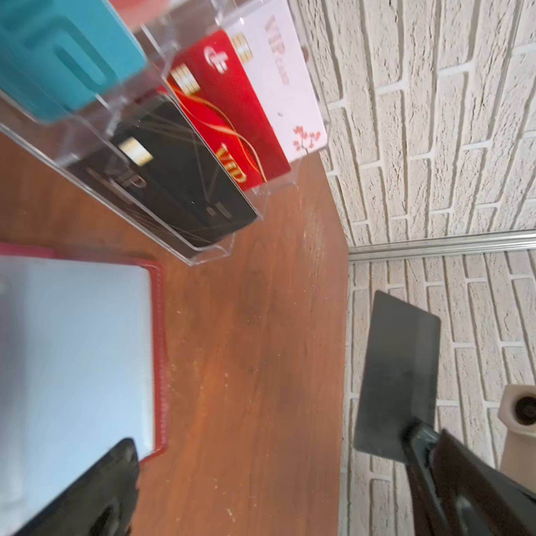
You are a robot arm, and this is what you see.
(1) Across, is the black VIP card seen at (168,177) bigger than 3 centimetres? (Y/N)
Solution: Y
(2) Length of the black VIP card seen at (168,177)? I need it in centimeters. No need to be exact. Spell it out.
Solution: eight centimetres
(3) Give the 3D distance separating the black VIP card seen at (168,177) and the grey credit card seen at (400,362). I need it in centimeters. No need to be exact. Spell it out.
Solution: sixteen centimetres
